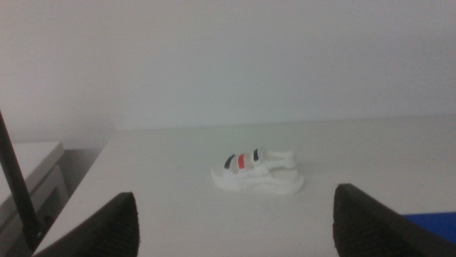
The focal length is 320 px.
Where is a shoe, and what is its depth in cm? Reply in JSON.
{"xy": [256, 172], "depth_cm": 44.2}
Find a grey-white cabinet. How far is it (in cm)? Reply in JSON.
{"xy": [33, 178], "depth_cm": 51.9}
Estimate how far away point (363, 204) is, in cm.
9.8
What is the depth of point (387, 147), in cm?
57.5
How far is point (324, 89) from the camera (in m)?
0.650
